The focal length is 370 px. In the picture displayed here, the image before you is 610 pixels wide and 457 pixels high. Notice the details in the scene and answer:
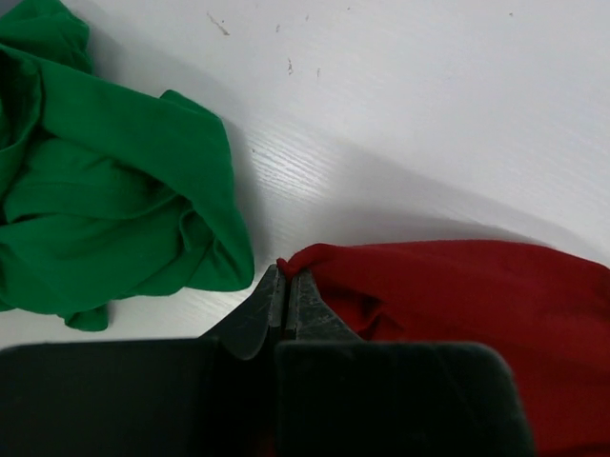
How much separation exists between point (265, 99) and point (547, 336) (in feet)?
0.77

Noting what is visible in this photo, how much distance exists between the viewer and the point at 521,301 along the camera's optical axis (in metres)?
0.22

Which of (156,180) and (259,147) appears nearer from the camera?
(156,180)

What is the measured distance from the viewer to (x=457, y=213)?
9.74 inches

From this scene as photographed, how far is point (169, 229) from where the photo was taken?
22.0 cm

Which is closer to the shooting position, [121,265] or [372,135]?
[121,265]

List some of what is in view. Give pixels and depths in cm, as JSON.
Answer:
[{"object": "green t-shirt", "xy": [105, 181], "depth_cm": 19.3}]

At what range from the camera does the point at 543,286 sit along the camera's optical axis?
0.752 feet

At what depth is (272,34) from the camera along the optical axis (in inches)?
9.71

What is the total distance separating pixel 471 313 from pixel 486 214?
0.07 metres

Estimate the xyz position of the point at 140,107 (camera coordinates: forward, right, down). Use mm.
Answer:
(193, -87, -66)

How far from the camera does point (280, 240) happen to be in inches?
10.29

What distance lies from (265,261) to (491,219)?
6.11 inches

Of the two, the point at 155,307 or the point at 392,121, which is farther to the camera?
the point at 155,307

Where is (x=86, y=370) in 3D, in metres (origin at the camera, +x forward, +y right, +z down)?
(0.033, -0.020, 0.012)

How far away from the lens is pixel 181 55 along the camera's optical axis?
25.3 cm

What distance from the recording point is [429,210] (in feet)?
0.82

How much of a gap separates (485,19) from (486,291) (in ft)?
0.56
